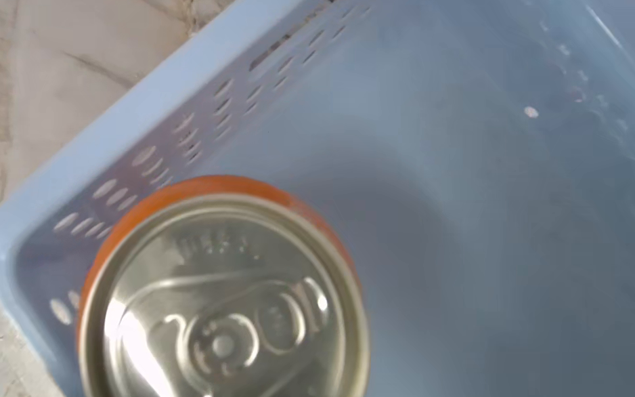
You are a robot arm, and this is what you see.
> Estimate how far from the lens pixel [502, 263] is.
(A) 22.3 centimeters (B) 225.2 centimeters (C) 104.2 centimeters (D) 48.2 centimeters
(A) 22.3 centimeters
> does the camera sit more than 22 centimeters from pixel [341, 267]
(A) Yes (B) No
(B) No
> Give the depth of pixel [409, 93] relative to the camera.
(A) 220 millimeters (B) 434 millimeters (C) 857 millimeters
(A) 220 millimeters
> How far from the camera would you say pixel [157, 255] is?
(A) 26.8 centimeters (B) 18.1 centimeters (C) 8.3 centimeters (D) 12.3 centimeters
(C) 8.3 centimeters
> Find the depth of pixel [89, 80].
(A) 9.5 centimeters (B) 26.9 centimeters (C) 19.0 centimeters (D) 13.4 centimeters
(C) 19.0 centimeters
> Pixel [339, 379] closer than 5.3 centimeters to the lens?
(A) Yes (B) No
(B) No
